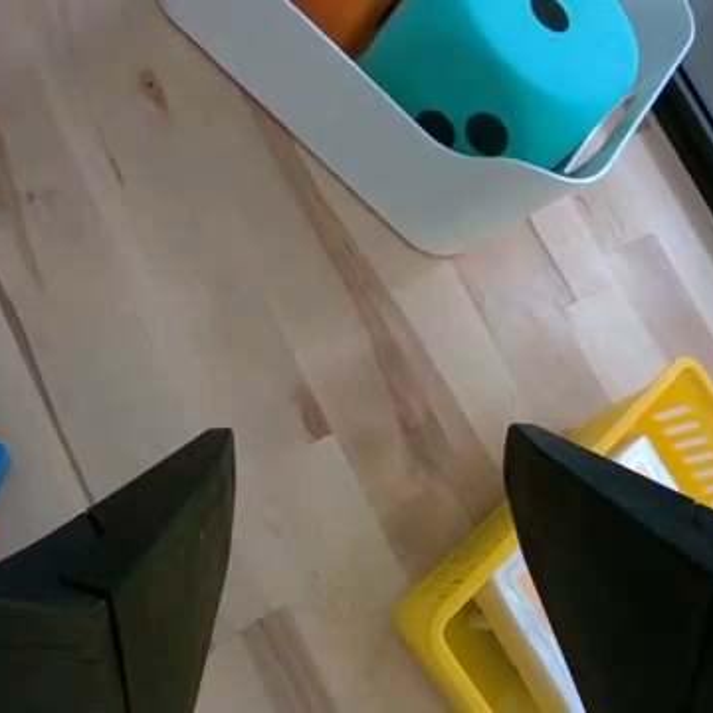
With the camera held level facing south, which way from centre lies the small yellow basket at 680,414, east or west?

West

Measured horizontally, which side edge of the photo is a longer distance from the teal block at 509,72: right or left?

Left

